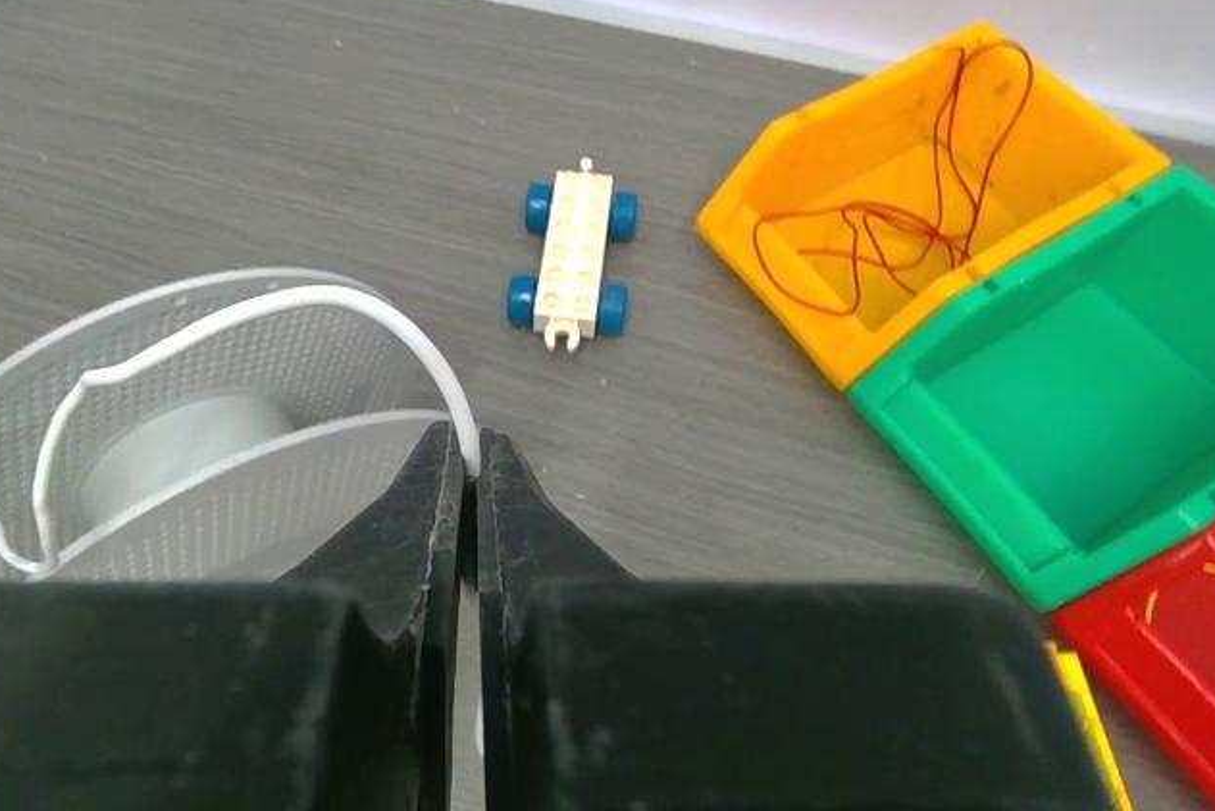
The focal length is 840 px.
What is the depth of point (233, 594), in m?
0.03
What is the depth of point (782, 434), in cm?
41.5
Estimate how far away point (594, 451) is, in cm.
41.8
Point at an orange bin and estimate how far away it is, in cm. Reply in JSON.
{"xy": [959, 131], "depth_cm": 46.7}
